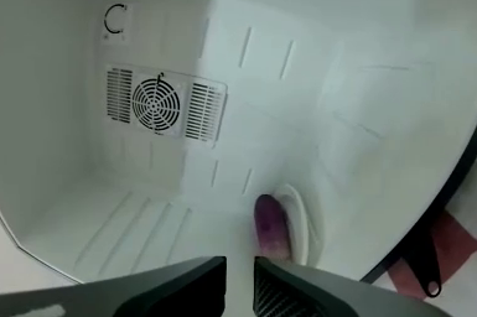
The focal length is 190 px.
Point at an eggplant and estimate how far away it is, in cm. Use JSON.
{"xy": [270, 221], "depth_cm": 28.6}
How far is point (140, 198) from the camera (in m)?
0.327
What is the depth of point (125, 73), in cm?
25.3
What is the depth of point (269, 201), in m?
0.317
